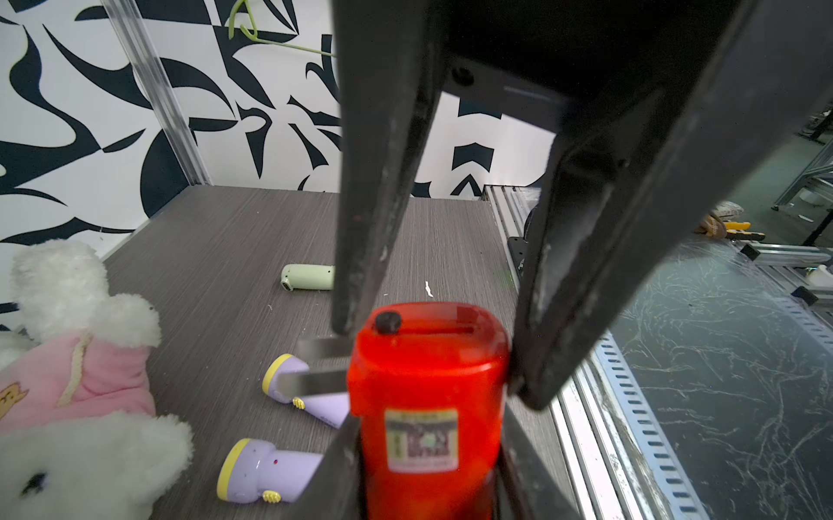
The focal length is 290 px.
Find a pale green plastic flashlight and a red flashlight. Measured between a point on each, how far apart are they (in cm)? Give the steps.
Pale green plastic flashlight: pixel (310, 277), depth ≈ 46.4 cm
Red flashlight: pixel (429, 365), depth ≈ 5.9 cm
Difference across the image ≈ 18.3 cm
Depth difference = 46.4 - 5.9 = 40.5 cm
Straight-line distance = √(difference across the image² + depth difference²) = √(18.3² + 40.5²) = 44.4 cm
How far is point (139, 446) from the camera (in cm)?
24.1
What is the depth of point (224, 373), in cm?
37.1
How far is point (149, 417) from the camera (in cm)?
27.1
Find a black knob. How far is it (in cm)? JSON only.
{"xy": [388, 320], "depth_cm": 7.4}
